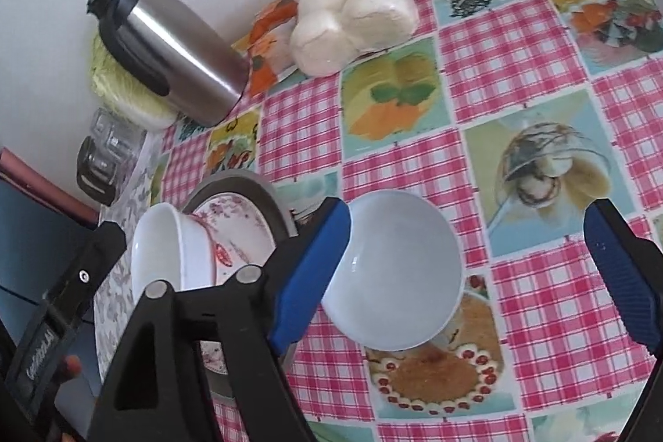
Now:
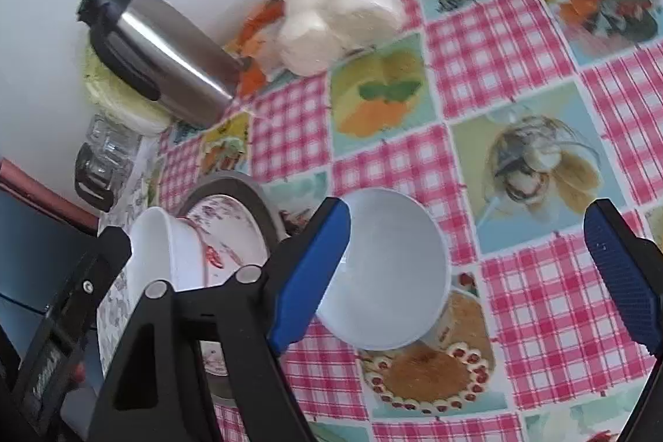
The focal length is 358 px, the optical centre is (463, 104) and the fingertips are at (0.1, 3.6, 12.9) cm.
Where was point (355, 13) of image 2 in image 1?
[369, 15]
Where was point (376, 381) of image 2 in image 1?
[383, 382]
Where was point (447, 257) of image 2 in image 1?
[460, 259]
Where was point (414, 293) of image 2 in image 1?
[424, 295]
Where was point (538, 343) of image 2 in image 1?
[547, 345]
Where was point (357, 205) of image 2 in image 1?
[367, 207]
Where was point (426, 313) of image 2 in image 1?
[438, 314]
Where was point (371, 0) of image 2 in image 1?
[386, 3]
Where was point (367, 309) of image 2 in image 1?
[376, 310]
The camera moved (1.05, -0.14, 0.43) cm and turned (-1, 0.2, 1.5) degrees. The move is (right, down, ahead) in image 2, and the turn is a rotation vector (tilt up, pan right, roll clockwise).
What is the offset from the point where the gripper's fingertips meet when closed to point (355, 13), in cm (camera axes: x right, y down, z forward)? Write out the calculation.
Same point in image 1: (369, 15)
Lens distortion: too large to triangulate
Estimated depth: about 33.6 cm
Right of the camera: about -10.8 cm
Down from the camera: about -9.0 cm
Offset = (right, down, depth) - fingertips = (-10.8, -9.0, 33.6) - (0.1, 3.6, 12.9) = (-10.9, -12.6, 20.7) cm
Is that point where the fingertips would close? no
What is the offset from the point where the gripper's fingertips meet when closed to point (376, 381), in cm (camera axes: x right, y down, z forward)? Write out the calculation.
Same point in image 1: (383, 382)
Lens distortion: too large to triangulate
Estimated depth: about 21.8 cm
Right of the camera: about -7.1 cm
Down from the camera: about 22.4 cm
Offset = (right, down, depth) - fingertips = (-7.1, 22.4, 21.8) - (0.1, 3.6, 12.9) = (-7.2, 18.8, 8.9) cm
Is that point where the fingertips would close? no
